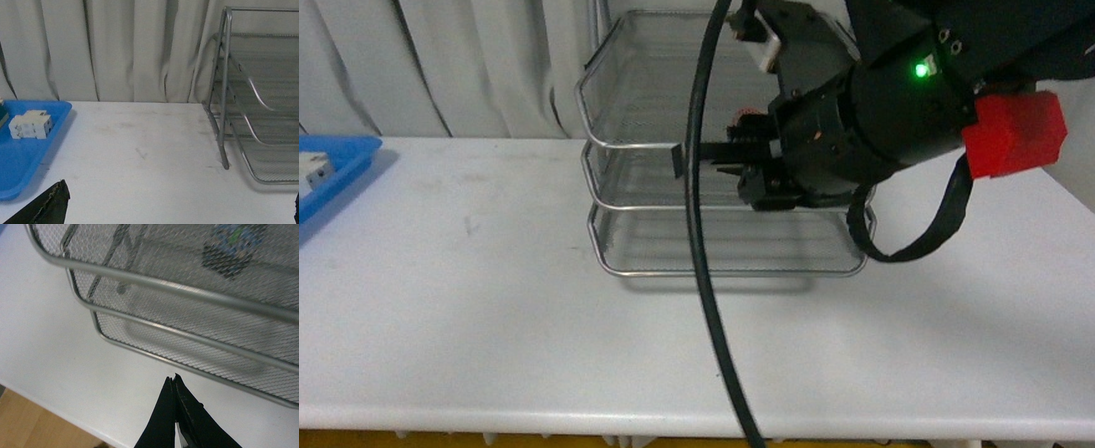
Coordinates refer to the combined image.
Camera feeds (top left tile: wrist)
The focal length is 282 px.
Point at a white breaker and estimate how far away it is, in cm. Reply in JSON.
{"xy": [30, 125], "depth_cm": 57.9}
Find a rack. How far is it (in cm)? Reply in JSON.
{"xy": [226, 92], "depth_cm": 53.1}
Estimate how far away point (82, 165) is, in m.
0.524
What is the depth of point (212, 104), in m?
0.747
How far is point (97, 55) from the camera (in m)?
0.668
